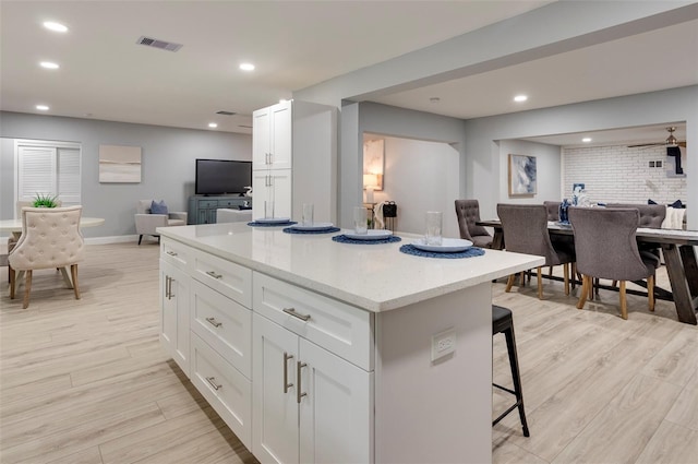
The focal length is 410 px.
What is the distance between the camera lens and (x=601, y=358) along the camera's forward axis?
270 cm

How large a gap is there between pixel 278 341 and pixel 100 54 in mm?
3909

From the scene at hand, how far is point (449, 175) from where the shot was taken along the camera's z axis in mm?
7301

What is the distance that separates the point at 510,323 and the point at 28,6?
375 cm

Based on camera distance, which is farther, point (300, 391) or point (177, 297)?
point (177, 297)

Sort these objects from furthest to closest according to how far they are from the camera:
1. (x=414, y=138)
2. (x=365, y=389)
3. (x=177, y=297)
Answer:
1. (x=414, y=138)
2. (x=177, y=297)
3. (x=365, y=389)

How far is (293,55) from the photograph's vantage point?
391 centimetres

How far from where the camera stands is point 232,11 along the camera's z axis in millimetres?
2967

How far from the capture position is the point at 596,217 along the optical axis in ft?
11.8

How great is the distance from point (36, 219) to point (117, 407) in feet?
8.38

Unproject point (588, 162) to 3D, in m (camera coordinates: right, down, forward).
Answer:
(5.64, -1.65, 9.66)

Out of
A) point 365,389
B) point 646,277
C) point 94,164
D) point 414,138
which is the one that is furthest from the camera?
point 94,164

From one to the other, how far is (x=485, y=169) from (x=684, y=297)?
3.94 metres

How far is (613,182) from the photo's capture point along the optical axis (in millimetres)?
9328

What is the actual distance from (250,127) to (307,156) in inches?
180

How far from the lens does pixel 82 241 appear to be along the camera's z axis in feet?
13.6

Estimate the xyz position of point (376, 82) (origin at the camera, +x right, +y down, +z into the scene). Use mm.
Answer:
(283, -1518, 4164)

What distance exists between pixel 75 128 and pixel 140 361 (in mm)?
6791

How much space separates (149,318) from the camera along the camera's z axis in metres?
3.53

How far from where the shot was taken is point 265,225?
2.76 meters

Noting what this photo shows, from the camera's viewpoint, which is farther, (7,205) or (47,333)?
(7,205)

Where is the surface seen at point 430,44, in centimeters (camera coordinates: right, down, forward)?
(71, -165, 360)

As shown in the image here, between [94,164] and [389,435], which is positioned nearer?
[389,435]
